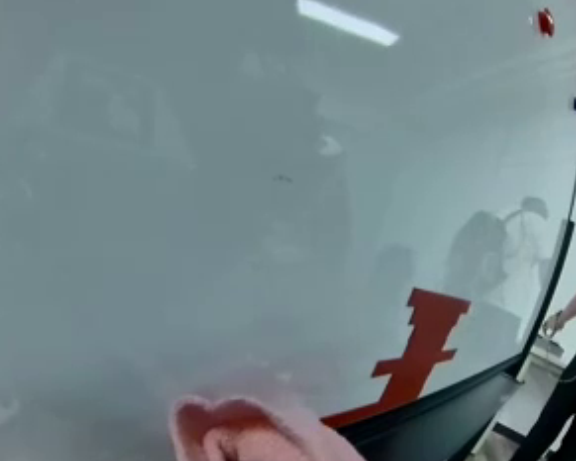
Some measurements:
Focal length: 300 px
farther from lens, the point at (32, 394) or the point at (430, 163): The point at (430, 163).
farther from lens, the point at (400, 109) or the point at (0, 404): The point at (400, 109).
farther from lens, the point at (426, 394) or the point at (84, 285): The point at (426, 394).
